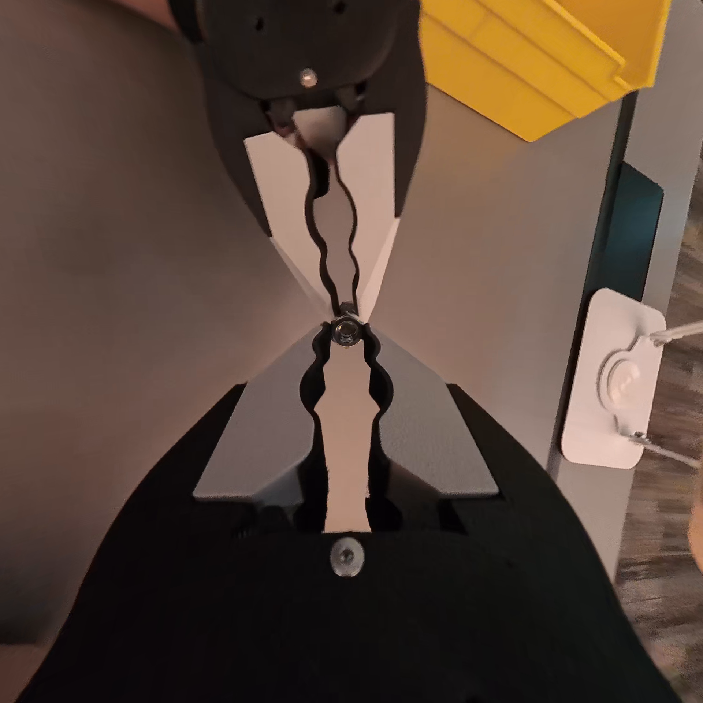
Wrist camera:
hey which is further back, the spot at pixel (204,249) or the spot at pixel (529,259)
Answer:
the spot at pixel (529,259)
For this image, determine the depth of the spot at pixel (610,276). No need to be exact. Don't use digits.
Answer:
fifteen inches
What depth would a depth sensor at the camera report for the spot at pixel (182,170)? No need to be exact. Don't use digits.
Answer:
nine inches
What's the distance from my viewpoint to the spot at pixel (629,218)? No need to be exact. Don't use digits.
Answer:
fifteen inches
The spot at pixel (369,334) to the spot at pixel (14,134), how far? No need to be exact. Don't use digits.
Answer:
eleven inches
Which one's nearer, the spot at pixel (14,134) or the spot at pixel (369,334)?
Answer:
the spot at pixel (369,334)
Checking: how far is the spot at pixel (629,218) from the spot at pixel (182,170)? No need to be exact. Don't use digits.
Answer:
twenty-one inches
